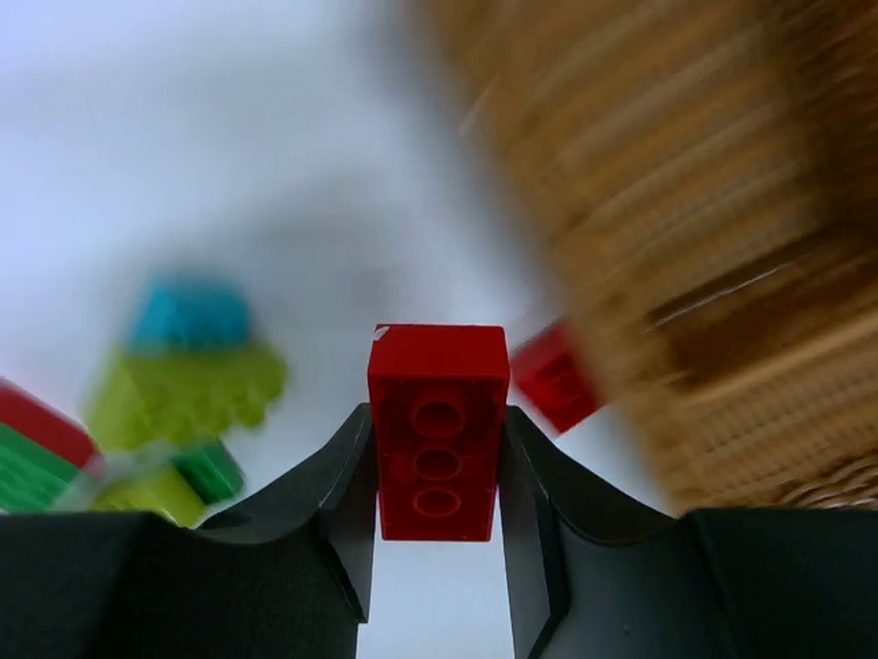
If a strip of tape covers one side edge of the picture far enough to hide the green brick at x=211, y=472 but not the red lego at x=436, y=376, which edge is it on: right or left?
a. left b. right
a
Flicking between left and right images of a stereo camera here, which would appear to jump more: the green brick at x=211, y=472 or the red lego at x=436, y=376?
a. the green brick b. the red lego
b
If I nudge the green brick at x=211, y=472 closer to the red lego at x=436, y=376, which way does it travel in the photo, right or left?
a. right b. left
a
